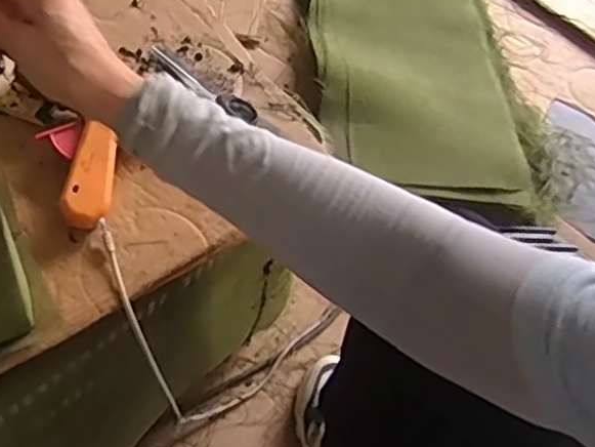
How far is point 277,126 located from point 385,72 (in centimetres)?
53.4

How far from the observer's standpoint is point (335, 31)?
48.42 inches

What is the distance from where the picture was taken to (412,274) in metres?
0.408

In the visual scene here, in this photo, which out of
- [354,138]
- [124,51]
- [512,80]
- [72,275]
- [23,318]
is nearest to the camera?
[23,318]

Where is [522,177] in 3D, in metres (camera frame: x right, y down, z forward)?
(0.346, -0.078, 1.141)

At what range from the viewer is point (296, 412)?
0.917 meters

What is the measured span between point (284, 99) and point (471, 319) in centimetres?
40.5

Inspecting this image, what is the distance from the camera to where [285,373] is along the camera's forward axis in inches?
37.36

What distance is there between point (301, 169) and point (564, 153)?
3.060 ft

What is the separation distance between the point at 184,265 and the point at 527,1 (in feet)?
3.610

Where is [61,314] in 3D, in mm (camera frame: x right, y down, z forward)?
(-205, 78, 575)

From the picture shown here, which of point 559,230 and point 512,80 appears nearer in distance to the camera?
point 559,230

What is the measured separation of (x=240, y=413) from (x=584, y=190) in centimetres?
69.4

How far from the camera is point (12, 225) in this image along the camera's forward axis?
1.881ft

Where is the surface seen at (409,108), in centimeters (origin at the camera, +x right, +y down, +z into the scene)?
(18.0, -19.6, 116.0)

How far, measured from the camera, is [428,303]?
40.8cm

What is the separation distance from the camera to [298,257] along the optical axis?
42.6 centimetres

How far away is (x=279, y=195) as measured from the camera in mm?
409

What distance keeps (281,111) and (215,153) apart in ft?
1.112

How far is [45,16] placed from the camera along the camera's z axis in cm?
38.2

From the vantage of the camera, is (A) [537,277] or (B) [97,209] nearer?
(A) [537,277]

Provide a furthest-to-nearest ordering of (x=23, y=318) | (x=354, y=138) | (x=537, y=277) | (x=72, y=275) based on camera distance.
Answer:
(x=354, y=138) > (x=72, y=275) > (x=23, y=318) > (x=537, y=277)

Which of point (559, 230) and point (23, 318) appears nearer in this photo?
point (23, 318)
